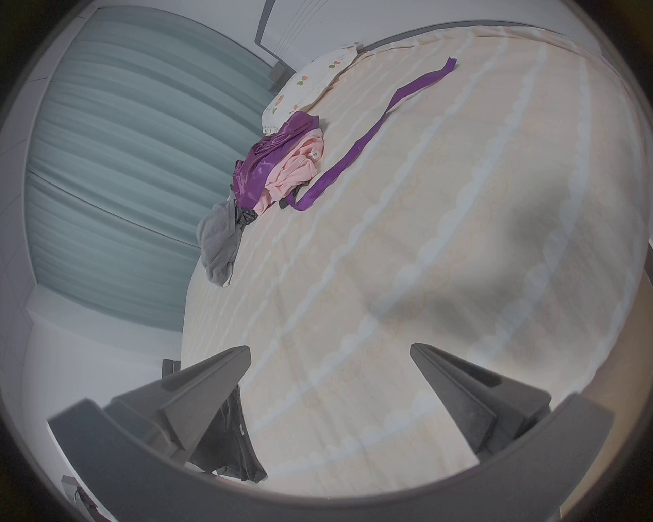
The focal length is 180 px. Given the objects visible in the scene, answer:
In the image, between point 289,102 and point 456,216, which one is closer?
point 456,216

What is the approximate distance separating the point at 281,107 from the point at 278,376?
0.745 metres

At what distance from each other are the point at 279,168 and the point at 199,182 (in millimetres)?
1401

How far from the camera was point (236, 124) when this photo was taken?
1.066 meters

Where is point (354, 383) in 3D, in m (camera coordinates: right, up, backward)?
(0.025, -0.106, -0.134)

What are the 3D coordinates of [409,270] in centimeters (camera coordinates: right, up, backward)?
(6.8, -0.7, -13.5)

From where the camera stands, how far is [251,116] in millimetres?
1074

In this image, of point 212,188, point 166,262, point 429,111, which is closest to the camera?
point 429,111

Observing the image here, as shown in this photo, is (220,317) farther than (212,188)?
No

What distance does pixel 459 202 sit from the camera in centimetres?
11.8

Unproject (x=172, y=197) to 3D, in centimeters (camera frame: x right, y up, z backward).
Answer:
(-131.6, 54.6, -115.9)

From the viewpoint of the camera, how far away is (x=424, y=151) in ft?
0.502

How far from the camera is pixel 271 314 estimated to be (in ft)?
0.838

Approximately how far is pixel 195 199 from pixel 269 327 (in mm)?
1599

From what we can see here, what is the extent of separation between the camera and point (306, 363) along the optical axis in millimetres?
179

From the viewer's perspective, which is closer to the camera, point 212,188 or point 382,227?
point 382,227

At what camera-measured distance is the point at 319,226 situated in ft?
0.779

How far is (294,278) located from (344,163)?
0.586 ft

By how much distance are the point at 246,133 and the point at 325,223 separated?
58.16 inches

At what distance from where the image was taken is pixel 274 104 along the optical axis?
0.527 m

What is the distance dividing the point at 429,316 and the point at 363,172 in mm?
184

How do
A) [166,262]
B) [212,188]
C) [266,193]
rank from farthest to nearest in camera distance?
[166,262], [212,188], [266,193]

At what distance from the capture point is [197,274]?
1105mm
